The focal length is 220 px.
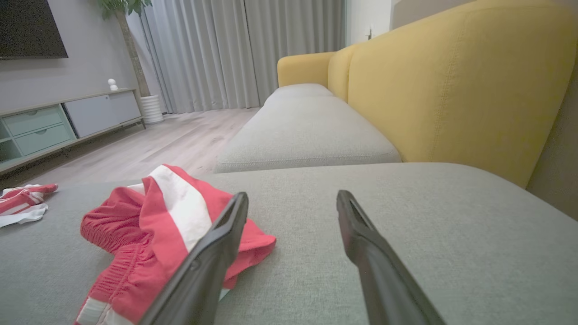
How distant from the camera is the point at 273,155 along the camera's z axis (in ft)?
2.091

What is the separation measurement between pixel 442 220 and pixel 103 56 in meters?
3.652

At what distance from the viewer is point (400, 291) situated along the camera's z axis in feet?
0.199

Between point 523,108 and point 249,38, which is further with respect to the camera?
point 249,38

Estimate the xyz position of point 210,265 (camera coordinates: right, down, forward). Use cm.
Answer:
(-2.6, 2.8, 7.3)

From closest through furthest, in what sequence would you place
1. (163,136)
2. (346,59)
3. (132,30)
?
(346,59) → (163,136) → (132,30)

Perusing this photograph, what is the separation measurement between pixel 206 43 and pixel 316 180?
384.0 centimetres

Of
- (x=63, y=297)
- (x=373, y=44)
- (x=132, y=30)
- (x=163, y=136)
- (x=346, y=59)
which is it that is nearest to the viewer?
(x=63, y=297)

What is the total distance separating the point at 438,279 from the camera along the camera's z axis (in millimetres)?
203

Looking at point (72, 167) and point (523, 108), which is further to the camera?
point (72, 167)

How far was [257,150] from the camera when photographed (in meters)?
0.658

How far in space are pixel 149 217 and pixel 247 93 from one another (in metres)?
3.780

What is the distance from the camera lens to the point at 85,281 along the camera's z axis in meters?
0.227

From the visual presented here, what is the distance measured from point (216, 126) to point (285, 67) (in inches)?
42.30

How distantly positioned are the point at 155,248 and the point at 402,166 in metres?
0.422

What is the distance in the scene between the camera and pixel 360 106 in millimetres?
1166

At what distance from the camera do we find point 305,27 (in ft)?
10.580

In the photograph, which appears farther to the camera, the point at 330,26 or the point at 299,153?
the point at 330,26

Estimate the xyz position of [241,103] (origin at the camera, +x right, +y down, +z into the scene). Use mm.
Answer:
(-800, -1305, 3722)

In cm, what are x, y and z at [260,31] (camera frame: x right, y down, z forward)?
(-42.7, -222.0, 326.0)

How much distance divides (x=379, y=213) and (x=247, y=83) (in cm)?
374.8

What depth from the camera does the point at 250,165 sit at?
2.061 feet

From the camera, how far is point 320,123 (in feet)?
2.707
